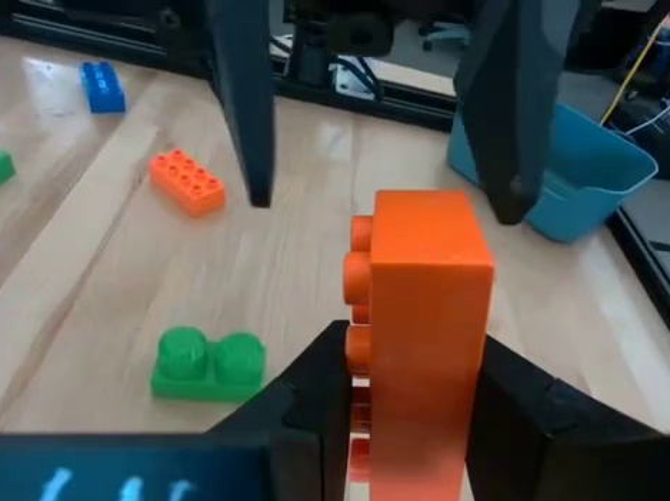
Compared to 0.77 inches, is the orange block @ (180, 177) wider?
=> yes
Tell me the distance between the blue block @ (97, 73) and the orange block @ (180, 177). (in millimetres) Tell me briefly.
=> A string stretched from the blue block @ (97, 73) to the orange block @ (180, 177) would measure 179 millimetres.
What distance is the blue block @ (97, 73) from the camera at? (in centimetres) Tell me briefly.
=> Seen from the camera, the blue block @ (97, 73) lies at a depth of 45.8 centimetres.
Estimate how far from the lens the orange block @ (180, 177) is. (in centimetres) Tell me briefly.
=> The distance between the lens and the orange block @ (180, 177) is 38.3 centimetres.
